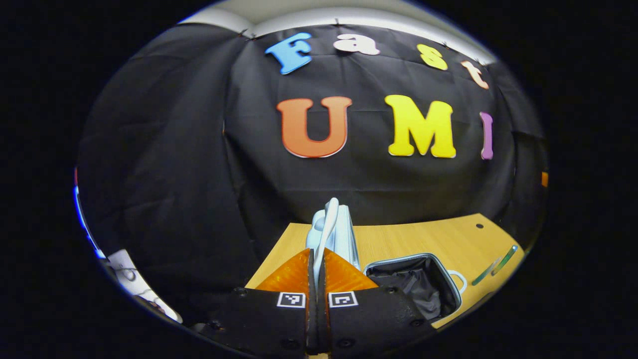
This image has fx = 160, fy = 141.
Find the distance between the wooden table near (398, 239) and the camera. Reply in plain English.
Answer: Estimated at 20 inches.
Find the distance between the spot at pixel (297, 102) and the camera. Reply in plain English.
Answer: Estimated at 23 inches.
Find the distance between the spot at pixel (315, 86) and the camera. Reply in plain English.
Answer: Estimated at 22 inches.
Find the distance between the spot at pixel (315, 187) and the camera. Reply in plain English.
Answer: Estimated at 25 inches.
